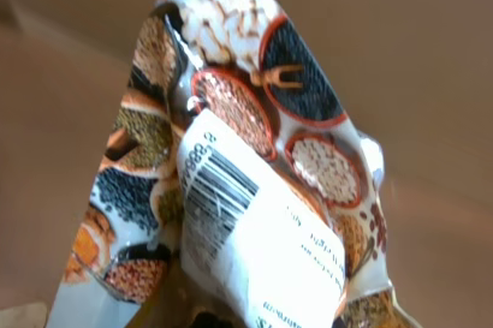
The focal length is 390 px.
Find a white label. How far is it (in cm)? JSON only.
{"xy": [261, 254], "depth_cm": 8.5}
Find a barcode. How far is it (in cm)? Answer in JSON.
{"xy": [221, 194], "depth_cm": 8.5}
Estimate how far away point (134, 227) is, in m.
0.097
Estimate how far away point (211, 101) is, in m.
0.094
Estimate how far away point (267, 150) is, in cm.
10.0
